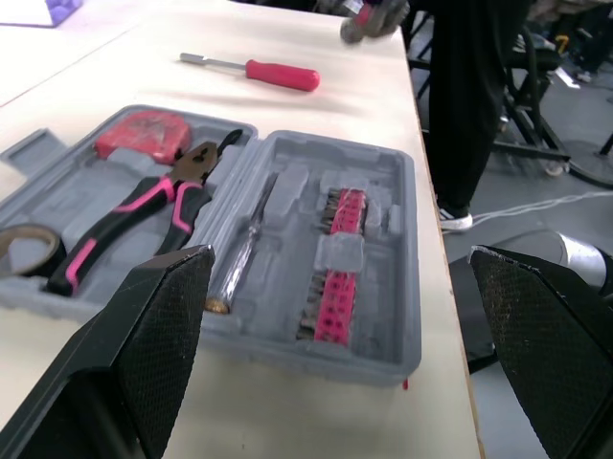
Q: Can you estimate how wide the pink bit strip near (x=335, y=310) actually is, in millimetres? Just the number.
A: 17
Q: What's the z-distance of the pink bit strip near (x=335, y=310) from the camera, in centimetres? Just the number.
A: 19.4
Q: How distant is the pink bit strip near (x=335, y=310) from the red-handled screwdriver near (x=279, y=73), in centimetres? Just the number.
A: 31.8
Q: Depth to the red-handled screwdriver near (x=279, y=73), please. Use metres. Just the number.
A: 0.424
